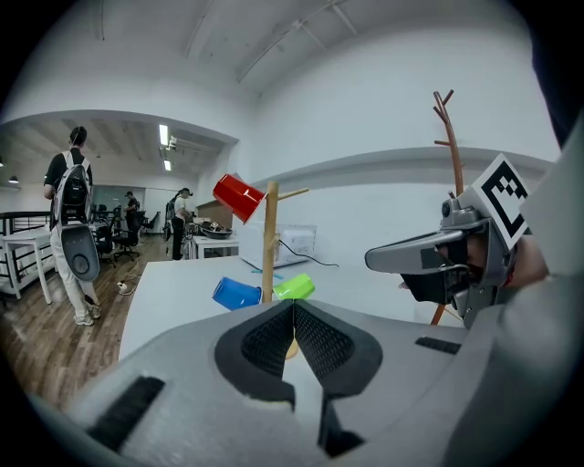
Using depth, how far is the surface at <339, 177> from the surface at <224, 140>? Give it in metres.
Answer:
1.76
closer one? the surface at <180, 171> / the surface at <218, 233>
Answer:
surface at <218, 233>
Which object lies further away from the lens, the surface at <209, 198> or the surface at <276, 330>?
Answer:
surface at <209, 198>
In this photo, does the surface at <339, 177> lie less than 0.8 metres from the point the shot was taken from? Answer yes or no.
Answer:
No.
